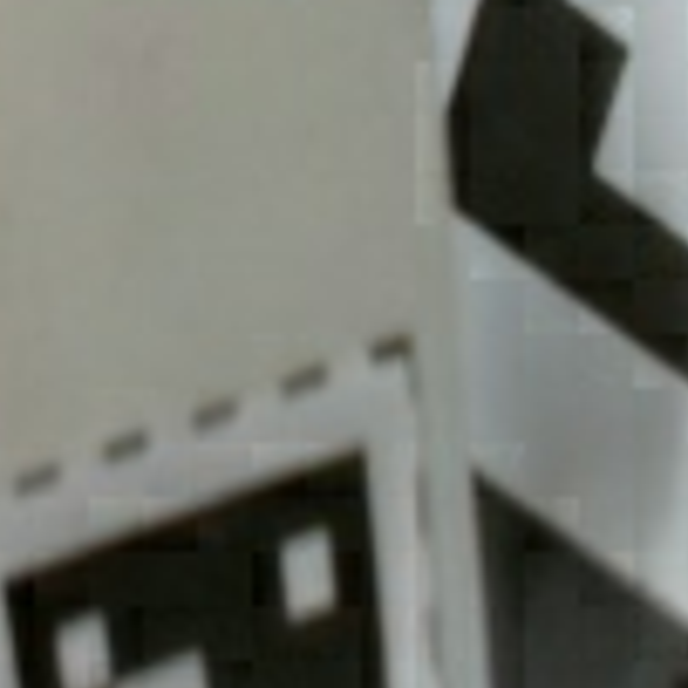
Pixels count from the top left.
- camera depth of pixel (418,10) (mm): 53
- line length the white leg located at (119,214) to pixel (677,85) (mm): 53
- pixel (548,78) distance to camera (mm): 86
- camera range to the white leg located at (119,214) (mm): 52
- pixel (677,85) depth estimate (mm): 89
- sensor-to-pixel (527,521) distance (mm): 95
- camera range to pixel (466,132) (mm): 86
